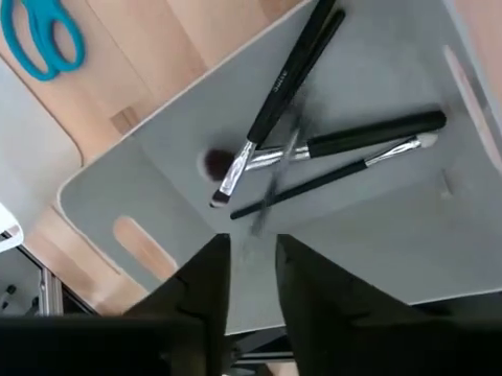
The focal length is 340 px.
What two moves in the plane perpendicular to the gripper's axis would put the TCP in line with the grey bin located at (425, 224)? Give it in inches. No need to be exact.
It's 4 inches to the right and 1 inch down in the gripper's frame.

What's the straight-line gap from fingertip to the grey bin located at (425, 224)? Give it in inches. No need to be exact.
About 5 inches straight-line.

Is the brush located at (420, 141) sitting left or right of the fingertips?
Right, judging by the image.

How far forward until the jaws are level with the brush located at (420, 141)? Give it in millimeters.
Approx. 89 millimeters.

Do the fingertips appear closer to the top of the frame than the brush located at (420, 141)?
No.

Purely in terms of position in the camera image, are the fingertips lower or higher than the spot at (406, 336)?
The fingertips are higher in the camera image.

